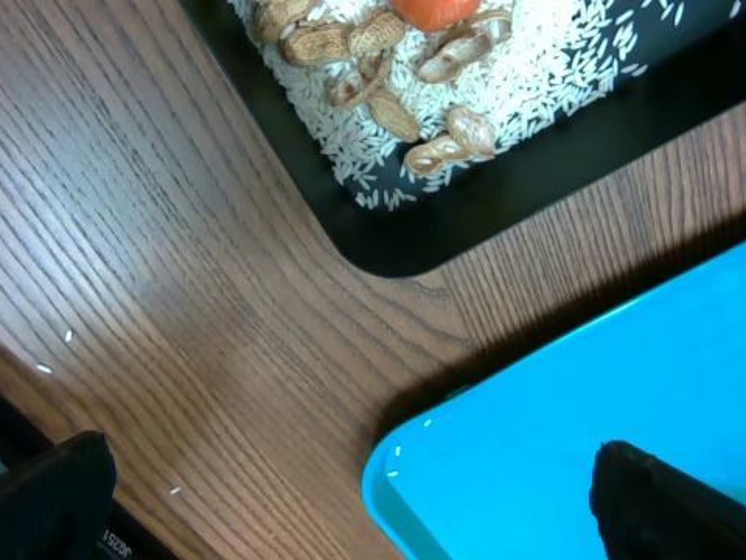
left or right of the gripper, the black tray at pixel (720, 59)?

Should be right.

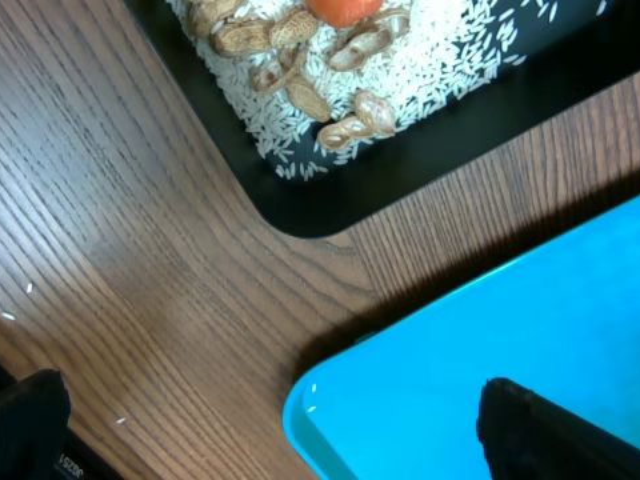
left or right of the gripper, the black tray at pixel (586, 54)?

Should be right.

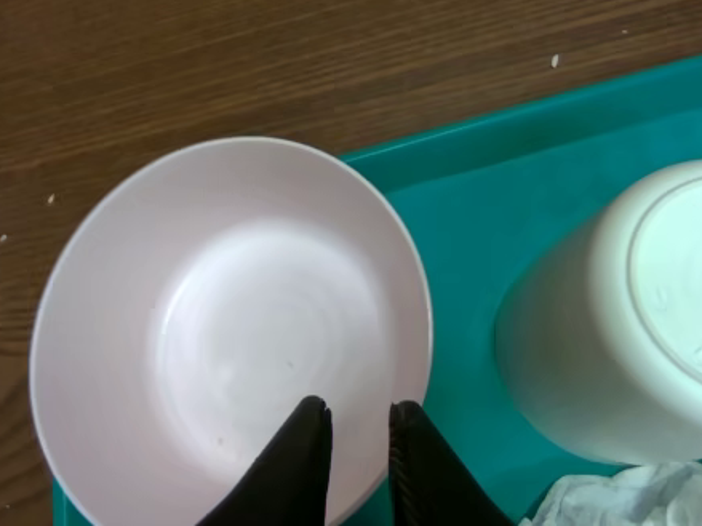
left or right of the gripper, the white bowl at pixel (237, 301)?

Should be left.

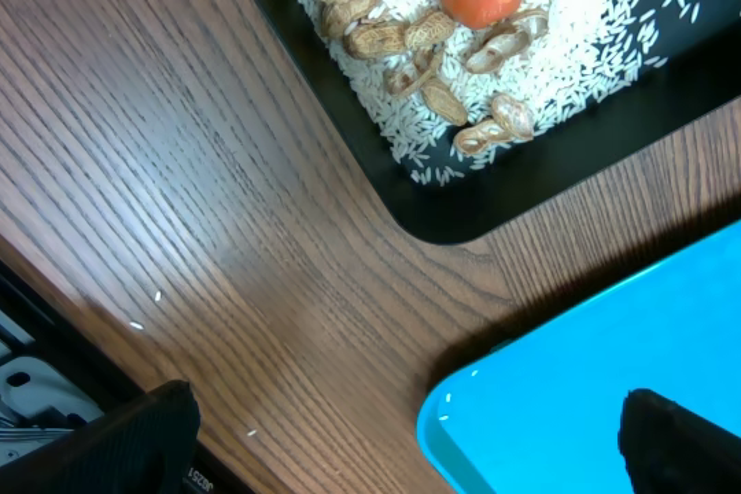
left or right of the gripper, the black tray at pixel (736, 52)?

Should be right.

